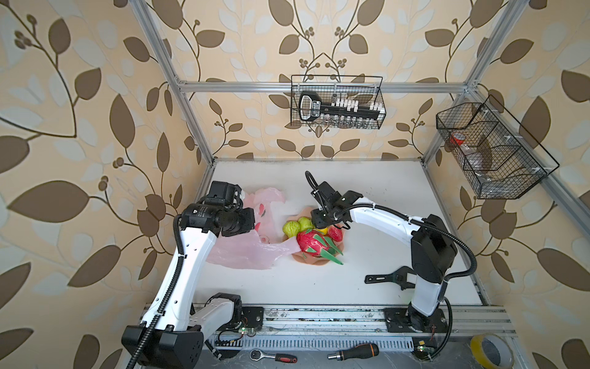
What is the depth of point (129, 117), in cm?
71.7
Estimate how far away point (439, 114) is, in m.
0.860
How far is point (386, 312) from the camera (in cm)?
76.5
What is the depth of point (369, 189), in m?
1.103
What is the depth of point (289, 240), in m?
0.750
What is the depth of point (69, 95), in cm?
53.1
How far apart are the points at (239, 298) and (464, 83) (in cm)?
116.6
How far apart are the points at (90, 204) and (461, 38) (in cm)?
126.2
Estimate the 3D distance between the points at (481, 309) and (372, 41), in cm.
101.6
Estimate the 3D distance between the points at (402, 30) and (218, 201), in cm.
83.1
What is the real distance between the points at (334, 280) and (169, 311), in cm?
58.0
